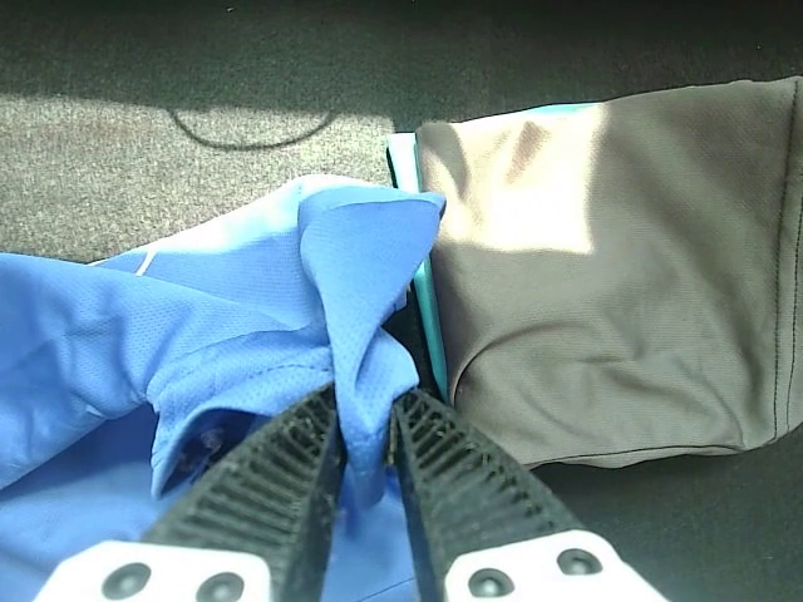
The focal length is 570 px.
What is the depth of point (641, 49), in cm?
29.4
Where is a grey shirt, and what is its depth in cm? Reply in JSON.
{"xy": [602, 277], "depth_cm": 23.7}
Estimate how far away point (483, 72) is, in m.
0.289
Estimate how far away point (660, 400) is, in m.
0.236
